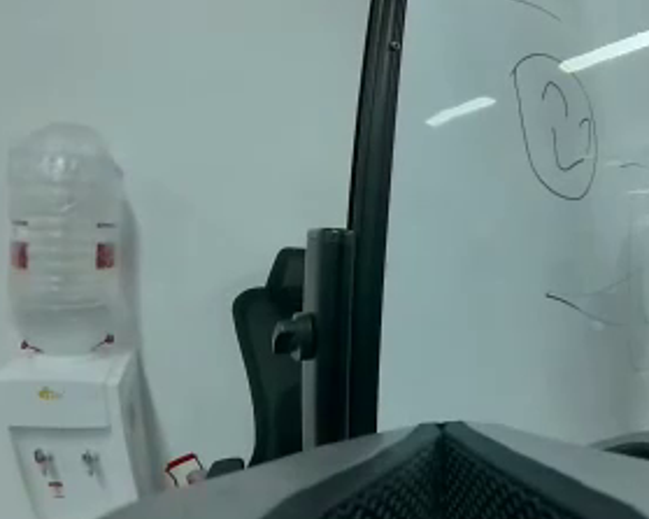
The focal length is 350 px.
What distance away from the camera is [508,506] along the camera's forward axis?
0.066 metres

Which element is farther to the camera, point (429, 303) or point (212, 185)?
point (212, 185)

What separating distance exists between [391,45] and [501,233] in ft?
0.481

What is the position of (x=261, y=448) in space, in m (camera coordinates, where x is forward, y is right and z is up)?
(0.927, -0.190, -0.508)

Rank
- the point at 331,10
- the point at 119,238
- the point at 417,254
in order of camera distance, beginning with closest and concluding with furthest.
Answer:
the point at 417,254 → the point at 119,238 → the point at 331,10

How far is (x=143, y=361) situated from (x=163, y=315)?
0.481 ft

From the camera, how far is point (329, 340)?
179mm

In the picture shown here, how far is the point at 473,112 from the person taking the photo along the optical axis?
0.212 meters

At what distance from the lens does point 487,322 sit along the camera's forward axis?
0.742ft

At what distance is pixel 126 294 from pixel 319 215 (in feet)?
1.994

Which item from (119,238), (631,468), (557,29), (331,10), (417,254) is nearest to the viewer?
(631,468)

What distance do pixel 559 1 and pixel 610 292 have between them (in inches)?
12.06

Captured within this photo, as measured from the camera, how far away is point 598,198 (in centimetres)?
26.6

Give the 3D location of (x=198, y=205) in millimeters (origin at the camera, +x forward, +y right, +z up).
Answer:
(1030, -363, 150)

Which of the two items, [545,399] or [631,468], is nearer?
[631,468]

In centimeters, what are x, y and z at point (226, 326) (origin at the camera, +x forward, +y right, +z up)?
(106.6, -29.2, -19.7)

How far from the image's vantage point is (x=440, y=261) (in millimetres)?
210

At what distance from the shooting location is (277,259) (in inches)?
39.22

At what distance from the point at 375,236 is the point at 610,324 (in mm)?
295

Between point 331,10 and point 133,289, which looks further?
point 331,10

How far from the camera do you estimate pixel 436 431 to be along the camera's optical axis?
97 millimetres

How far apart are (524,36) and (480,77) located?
77 mm

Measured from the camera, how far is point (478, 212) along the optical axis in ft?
0.714
